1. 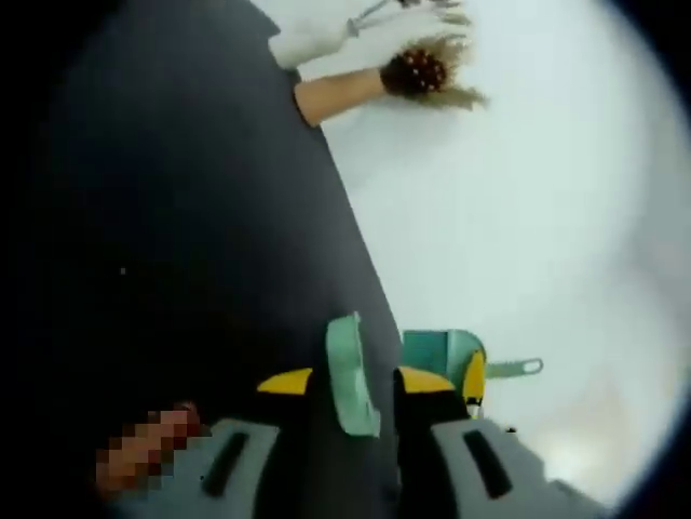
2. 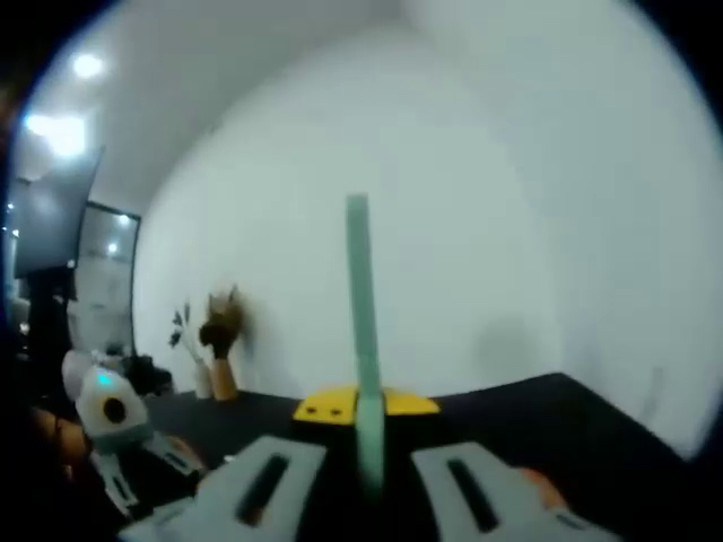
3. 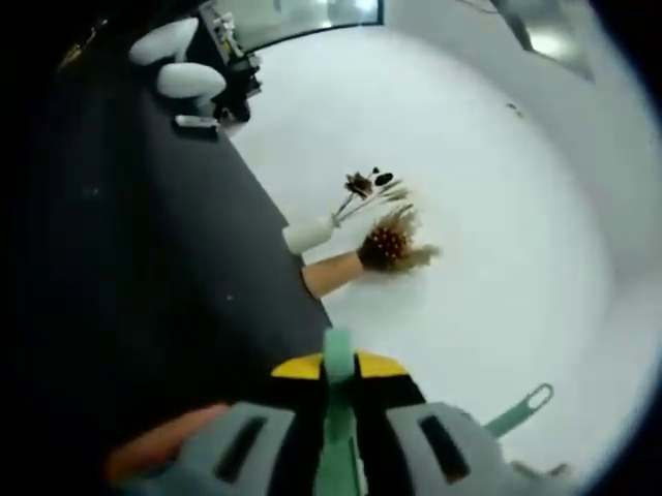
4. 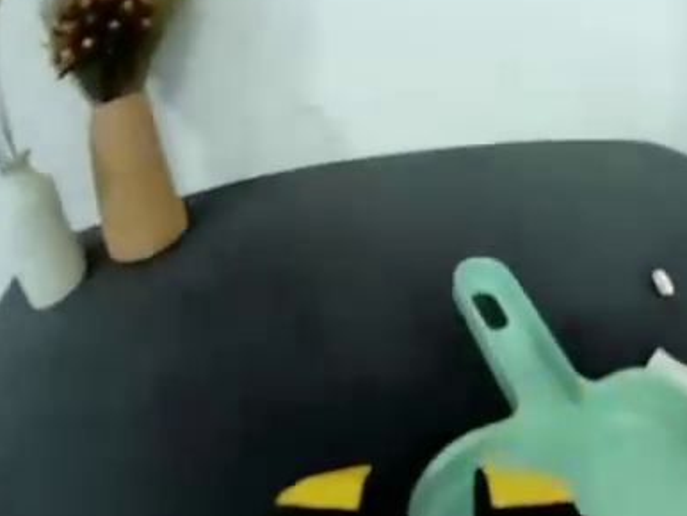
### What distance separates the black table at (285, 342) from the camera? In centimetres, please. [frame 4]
Approx. 20.0 cm.

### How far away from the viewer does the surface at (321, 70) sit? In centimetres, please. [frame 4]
Approx. 41.1 cm.

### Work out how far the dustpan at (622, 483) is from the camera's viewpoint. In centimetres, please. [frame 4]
Approx. 8.6 cm.

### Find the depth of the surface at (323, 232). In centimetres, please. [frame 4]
Approx. 30.4 cm.

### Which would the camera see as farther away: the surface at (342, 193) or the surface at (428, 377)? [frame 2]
The surface at (342, 193).

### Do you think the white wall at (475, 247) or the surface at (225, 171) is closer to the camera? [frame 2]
The white wall at (475, 247).

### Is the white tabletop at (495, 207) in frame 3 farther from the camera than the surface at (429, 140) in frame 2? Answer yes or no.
Yes.

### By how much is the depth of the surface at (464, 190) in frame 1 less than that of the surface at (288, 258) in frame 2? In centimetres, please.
16.7 cm.

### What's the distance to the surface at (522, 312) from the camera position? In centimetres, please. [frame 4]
Approx. 14.9 cm.

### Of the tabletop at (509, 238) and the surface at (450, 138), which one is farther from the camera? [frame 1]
The tabletop at (509, 238).

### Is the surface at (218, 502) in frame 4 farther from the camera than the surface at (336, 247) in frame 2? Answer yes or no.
No.

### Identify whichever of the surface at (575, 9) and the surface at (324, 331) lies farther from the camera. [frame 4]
The surface at (575, 9).

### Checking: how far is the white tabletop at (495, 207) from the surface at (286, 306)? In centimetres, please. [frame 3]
Approx. 81.4 cm.

